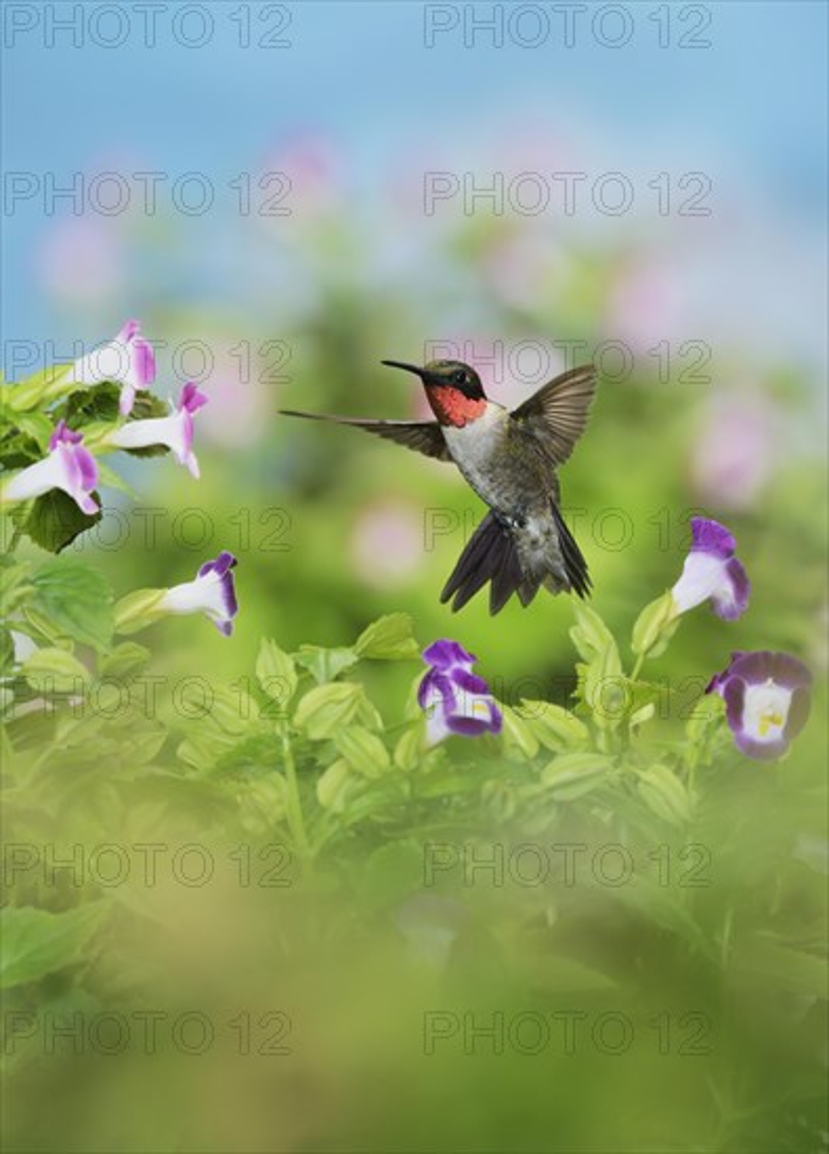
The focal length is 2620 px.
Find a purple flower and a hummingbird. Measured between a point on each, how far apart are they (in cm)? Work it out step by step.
Purple flower: pixel (764, 701), depth ≈ 70.0 cm
Hummingbird: pixel (500, 477), depth ≈ 81.2 cm
Difference across the image ≈ 9.3 cm
Depth difference = 81.2 − 70.0 = 11.2 cm
Distance = √(difference across the image² + depth difference²) = √(9.3² + 11.2²) = 14.6 cm
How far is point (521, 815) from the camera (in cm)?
68.4
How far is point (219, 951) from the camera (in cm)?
66.3
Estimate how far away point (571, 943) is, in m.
0.675
